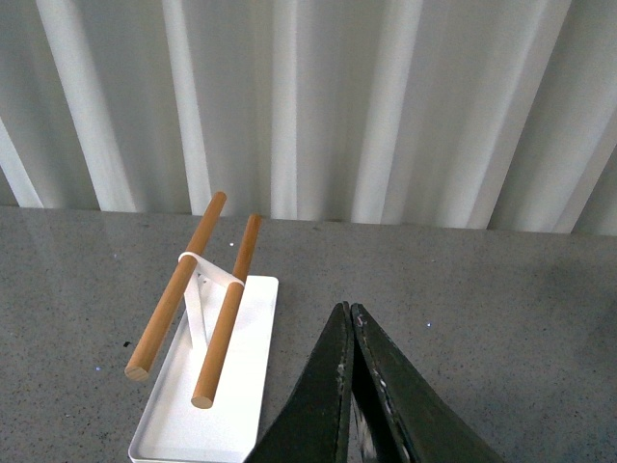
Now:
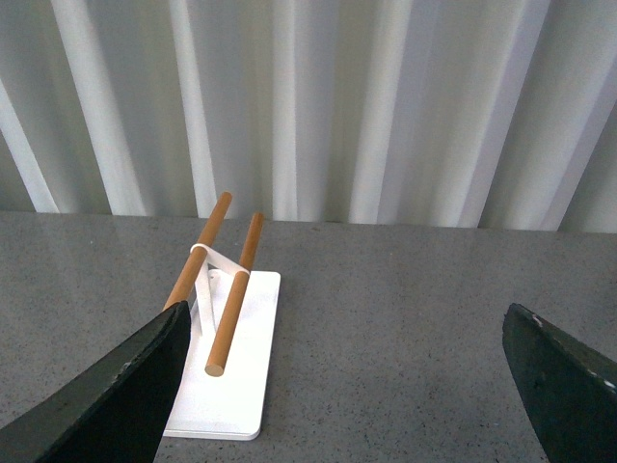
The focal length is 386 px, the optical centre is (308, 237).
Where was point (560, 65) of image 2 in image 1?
[584, 56]
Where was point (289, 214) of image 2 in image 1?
[289, 212]
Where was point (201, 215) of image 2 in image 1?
[194, 212]
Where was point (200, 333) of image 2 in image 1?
[190, 346]
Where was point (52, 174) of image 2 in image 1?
[35, 167]
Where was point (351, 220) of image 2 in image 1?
[354, 219]
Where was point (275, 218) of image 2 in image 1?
[273, 216]
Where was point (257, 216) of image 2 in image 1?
[254, 219]
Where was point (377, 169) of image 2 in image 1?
[383, 166]
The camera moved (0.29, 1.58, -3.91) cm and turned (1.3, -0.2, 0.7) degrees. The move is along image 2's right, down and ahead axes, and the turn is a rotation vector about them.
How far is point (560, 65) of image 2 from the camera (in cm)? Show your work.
In image 1: (584, 56)
Lens distortion: small
Corrected for the turn = (584, 56) rotated by (-1.3, 0.2, -0.7) degrees = (581, 63)
Parallax in x = 581 − 560 = 21 px
Pixels from centre = 581 − 308 = 273 px
Depth = (focal length × move right − pixels from centre × move ahead) ÷ parallax = (386 × 0.29 − 273 × (-3.91)) ÷ 21 = (111.94 − (-1067.43)) ÷ 21 = 1179.37 ÷ 21 = 56.2 cm
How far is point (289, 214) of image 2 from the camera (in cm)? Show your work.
In image 1: (289, 212)
Lens distortion: small
Corrected for the turn = (289, 212) rotated by (-1.3, 0.2, -0.7) degrees = (290, 221)
Parallax in y = 221 − 214 = 7 px, too small to triangulate
Estimated depth ≈ 70.6 cm
